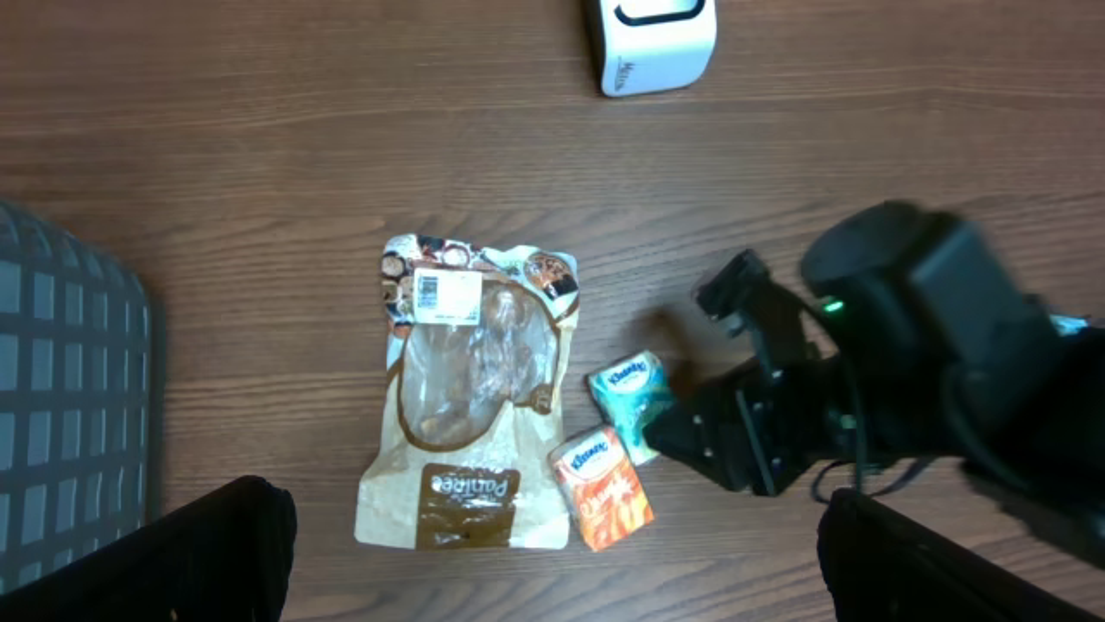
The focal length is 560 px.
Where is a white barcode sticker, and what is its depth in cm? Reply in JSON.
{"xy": [446, 287], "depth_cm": 41.0}
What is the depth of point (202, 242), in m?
0.434
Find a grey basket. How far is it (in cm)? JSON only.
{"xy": [78, 313], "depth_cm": 31.0}
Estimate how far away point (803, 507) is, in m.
0.441
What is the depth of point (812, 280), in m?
0.248
